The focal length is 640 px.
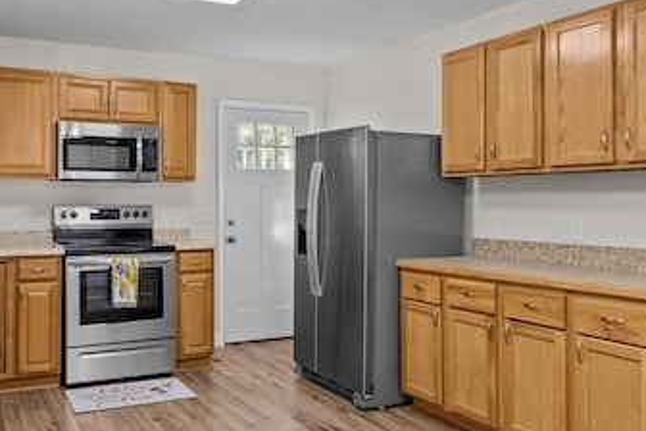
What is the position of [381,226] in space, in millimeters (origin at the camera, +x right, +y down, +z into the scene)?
(332, 59, 3885)

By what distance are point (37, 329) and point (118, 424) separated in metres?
0.95

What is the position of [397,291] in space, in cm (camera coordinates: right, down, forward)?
(43, 45, 397)

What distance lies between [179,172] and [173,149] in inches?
7.0

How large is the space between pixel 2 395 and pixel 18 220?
1.27 meters

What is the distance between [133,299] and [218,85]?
206 cm

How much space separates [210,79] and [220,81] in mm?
87

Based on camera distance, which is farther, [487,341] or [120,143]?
[120,143]

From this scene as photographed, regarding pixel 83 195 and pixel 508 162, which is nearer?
pixel 508 162

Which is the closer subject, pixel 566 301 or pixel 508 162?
pixel 566 301

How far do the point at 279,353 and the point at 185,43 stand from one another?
8.31 ft

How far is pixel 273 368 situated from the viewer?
15.4 feet

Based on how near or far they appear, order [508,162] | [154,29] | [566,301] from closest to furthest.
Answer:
[566,301] → [508,162] → [154,29]

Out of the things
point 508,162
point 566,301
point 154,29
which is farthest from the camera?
point 154,29

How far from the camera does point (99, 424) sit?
341cm

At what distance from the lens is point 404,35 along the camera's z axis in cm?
472

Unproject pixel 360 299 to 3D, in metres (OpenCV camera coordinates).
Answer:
(0.21, 0.49, 3.91)

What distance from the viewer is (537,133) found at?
342 cm

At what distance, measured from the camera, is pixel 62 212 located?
451 centimetres

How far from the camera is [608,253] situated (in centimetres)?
346

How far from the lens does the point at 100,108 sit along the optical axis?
14.6ft

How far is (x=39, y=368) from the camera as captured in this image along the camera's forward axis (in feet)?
13.0

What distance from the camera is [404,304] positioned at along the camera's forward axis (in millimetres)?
3898
